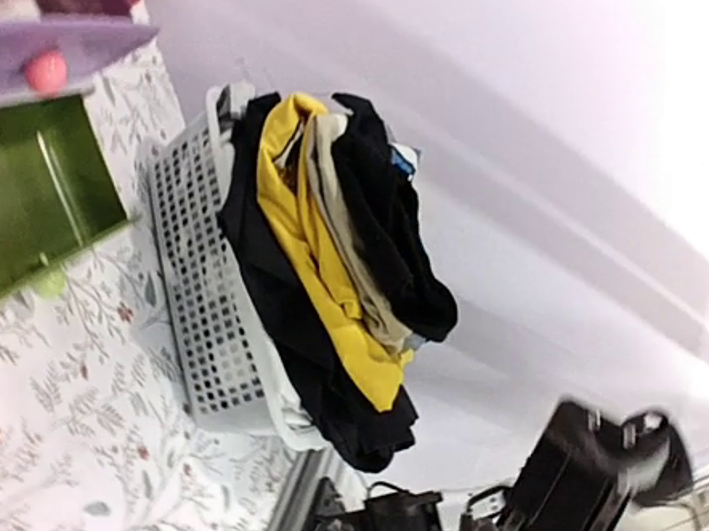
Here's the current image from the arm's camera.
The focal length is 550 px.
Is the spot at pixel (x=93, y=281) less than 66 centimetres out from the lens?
yes
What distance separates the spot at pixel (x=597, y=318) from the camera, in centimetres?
70.8 centimetres
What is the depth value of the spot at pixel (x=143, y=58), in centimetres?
59.2 centimetres
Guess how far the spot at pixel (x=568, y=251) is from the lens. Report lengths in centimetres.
69.3 centimetres
